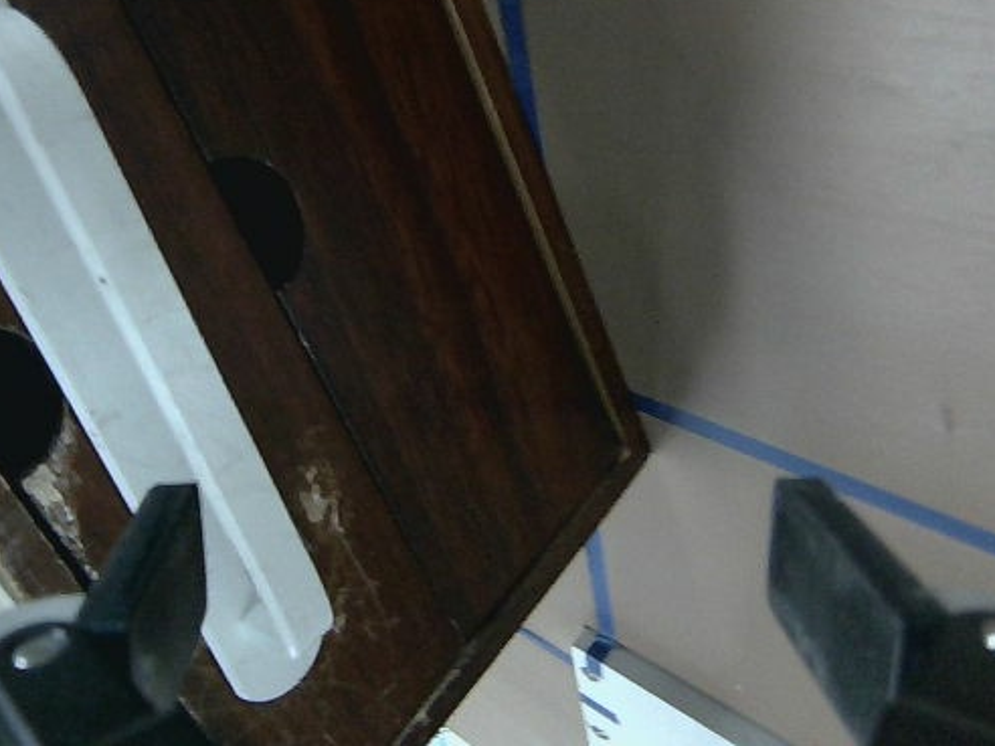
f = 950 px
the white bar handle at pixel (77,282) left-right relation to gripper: left
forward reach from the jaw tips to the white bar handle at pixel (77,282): 4 cm
